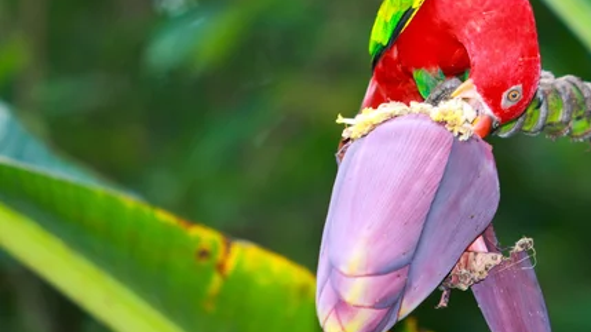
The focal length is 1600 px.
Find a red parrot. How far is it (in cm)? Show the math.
Pixel: (458, 36)
Endpoints: (376, 19), (539, 51)
Apparent span = sqrt((539 - 376)^2 + (51 - 19)^2) = 166 px
True span ≈ 10.8 cm
Distance from the camera = focal length * true span / apparent span = 1600 * 10.8 / 166 = 104.1 cm
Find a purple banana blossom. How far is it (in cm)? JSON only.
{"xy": [423, 244], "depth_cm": 86.8}
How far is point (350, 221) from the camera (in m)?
0.86
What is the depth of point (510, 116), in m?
0.96
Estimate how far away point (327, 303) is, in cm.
86.5
